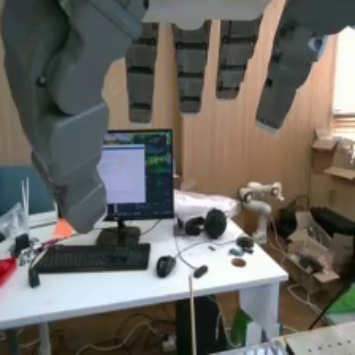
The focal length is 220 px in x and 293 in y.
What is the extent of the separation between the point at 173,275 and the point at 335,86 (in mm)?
3527

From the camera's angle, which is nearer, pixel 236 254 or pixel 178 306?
pixel 236 254

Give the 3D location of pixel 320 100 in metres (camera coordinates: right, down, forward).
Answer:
(2.044, -0.831, 3.115)

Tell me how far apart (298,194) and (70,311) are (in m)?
3.261

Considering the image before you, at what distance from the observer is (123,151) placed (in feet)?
3.342

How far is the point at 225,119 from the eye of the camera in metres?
2.732

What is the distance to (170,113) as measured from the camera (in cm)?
276.2

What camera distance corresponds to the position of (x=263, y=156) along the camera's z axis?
115.27 inches

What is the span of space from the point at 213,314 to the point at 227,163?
193.5cm

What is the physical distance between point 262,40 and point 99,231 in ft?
8.853

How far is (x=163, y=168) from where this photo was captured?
103.0cm

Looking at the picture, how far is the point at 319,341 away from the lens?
0.473 m

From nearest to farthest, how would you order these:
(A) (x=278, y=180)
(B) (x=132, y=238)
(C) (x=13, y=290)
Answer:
(C) (x=13, y=290) → (B) (x=132, y=238) → (A) (x=278, y=180)

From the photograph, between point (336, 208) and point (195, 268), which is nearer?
point (195, 268)

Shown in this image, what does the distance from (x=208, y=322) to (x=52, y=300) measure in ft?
2.156

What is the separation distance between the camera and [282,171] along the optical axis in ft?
9.995

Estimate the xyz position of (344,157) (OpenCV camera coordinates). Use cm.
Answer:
(221.7, -19.3, 289.0)

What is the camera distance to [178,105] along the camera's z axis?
2777 millimetres

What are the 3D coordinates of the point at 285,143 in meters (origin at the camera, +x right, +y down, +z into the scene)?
(1.486, -0.351, 3.018)

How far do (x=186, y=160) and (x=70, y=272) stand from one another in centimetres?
193.1

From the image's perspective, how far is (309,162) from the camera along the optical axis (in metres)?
3.169

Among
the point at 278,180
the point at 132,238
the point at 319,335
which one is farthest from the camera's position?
the point at 278,180

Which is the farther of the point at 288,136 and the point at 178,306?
the point at 288,136
